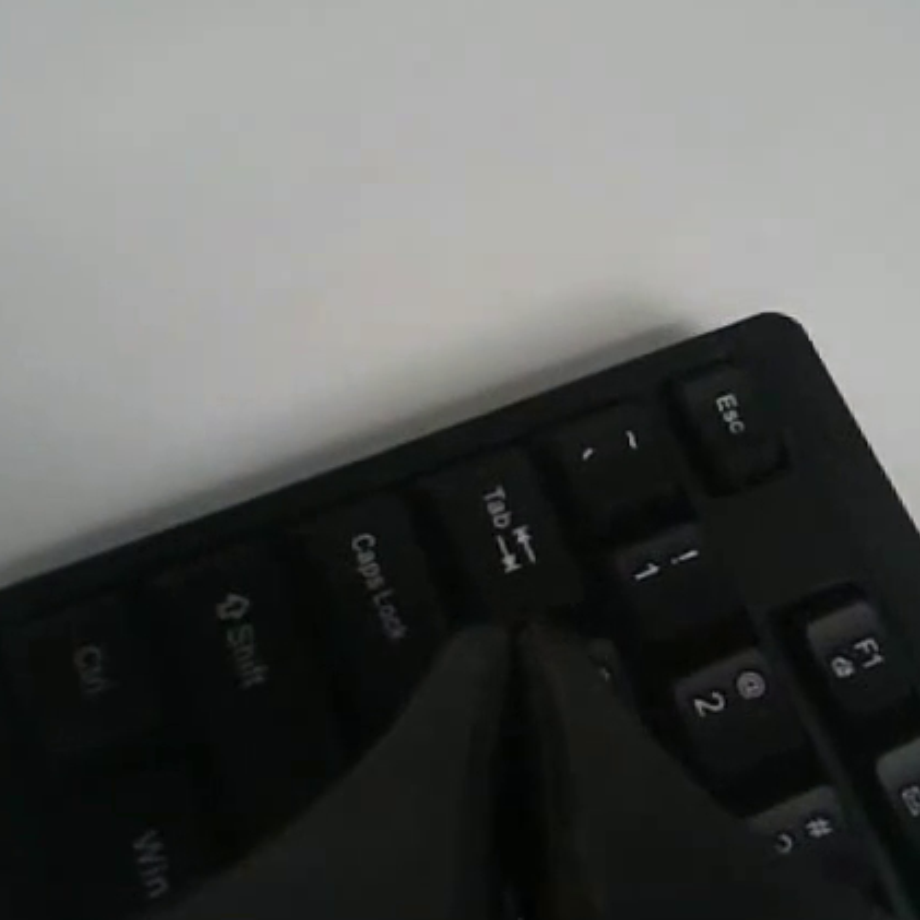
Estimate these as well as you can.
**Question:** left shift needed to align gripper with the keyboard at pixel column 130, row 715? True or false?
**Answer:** True

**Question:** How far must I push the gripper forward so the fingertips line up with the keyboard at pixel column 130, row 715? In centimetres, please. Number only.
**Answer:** 1.7

